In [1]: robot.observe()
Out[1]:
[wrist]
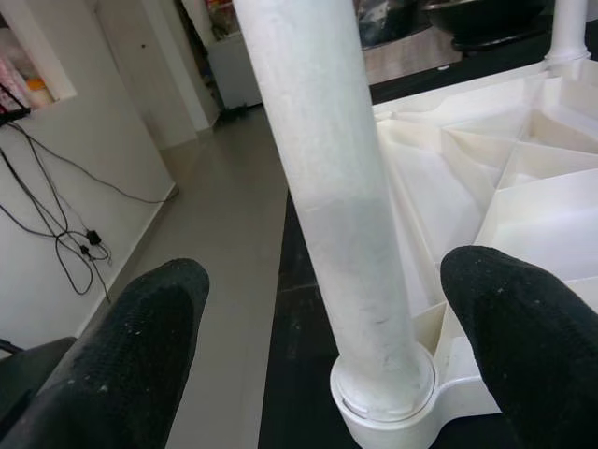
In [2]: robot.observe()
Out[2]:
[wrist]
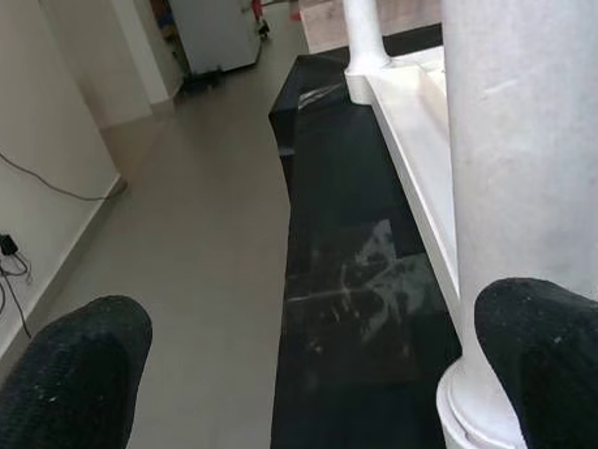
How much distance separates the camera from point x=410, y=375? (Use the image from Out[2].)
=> 26.9 centimetres.
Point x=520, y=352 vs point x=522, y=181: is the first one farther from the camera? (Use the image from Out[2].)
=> No.
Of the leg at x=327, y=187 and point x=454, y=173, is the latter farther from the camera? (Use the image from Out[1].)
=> Yes.
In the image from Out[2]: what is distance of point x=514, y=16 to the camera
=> 11.9 centimetres.
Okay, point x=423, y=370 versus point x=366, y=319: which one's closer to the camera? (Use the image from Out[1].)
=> Point x=366, y=319.
